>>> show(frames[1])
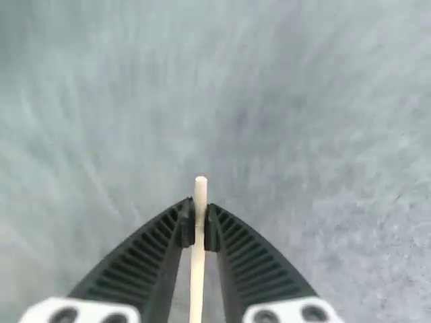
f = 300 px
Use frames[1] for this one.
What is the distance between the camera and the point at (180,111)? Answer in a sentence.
The point at (180,111) has a depth from the camera of 203 mm.

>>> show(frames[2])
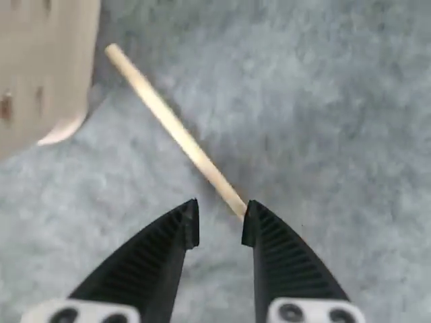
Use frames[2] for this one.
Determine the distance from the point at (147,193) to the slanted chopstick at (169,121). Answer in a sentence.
The segment joining the point at (147,193) and the slanted chopstick at (169,121) has a length of 33 mm.

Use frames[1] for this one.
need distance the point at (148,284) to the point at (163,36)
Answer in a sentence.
Between the point at (148,284) and the point at (163,36), the distance is 162 mm.

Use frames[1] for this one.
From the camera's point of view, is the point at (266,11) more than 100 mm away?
Yes.

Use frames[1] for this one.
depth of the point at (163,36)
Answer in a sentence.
The z-distance from the camera to the point at (163,36) is 197 mm.

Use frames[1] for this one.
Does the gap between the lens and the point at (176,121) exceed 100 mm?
Yes.

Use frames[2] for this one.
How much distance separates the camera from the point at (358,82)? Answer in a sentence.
The z-distance from the camera to the point at (358,82) is 123 mm.

